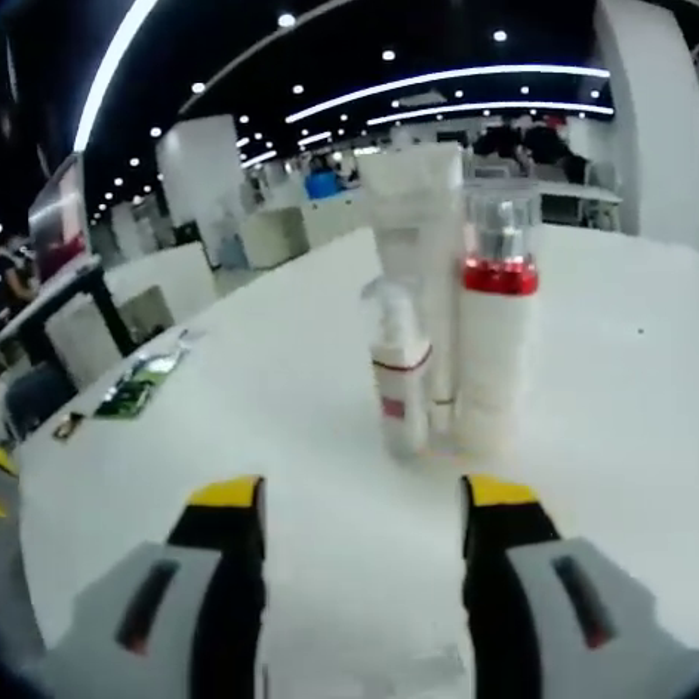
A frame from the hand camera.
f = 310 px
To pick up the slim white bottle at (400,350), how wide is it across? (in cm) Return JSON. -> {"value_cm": 2.8}
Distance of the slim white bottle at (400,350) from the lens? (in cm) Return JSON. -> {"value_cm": 15.4}
